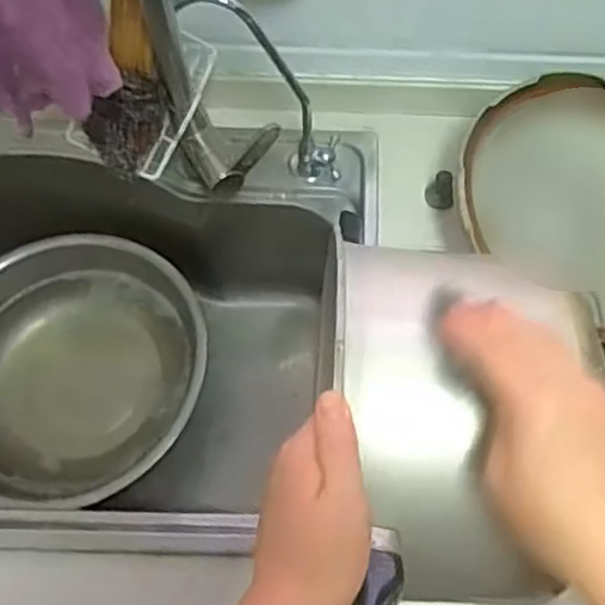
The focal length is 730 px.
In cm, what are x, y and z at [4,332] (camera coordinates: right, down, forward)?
(-35.0, 3.3, 89.9)

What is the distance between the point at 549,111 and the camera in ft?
2.21

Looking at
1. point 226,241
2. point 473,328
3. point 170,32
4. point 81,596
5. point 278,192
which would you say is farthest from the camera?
point 226,241

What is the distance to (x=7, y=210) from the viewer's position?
930mm

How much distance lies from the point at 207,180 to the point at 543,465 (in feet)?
1.48

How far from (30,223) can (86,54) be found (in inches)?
19.63

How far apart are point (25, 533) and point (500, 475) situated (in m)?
0.45

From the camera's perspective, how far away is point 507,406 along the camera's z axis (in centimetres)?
36.3

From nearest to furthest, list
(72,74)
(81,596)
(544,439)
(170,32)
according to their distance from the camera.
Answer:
(544,439)
(72,74)
(170,32)
(81,596)

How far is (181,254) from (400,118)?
36.7 centimetres

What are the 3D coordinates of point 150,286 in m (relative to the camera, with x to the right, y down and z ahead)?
(-0.186, -0.021, 0.922)

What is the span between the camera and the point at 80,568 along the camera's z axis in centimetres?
65.6

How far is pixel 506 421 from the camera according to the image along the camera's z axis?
1.198ft

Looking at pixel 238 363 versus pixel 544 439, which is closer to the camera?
pixel 544 439

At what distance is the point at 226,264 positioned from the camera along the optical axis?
1023 mm

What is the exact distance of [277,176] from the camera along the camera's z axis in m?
0.78

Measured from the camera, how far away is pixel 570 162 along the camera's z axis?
672 millimetres

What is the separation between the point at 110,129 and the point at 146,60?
0.07m

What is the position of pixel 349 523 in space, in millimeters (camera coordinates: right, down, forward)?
(24, 111, 376)

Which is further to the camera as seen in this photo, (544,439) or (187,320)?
(187,320)

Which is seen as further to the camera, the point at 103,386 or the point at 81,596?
the point at 103,386

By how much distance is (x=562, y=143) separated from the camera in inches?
26.37

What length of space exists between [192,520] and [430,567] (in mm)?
317
